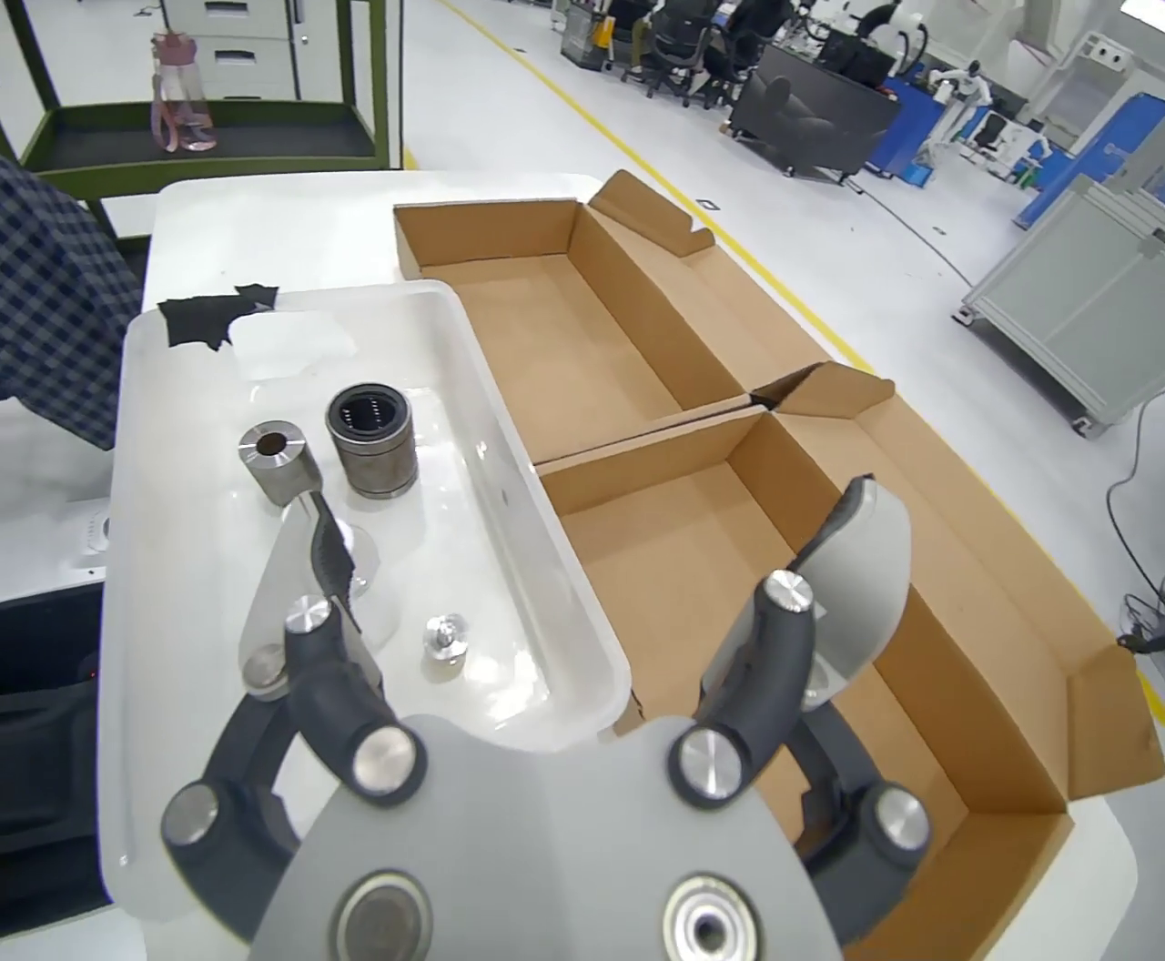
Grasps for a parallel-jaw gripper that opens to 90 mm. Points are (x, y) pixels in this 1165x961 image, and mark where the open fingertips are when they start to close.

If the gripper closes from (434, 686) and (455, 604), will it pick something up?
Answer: Yes

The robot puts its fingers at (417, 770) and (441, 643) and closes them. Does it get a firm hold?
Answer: No

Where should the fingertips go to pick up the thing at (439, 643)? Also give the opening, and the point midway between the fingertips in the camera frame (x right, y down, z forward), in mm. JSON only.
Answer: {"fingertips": [[439, 601], [456, 689]], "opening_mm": 54, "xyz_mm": [-76, 113, 266]}

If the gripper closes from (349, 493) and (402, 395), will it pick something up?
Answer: Yes

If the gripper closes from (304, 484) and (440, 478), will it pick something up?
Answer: No

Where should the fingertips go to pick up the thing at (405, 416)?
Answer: [[317, 450], [428, 430]]

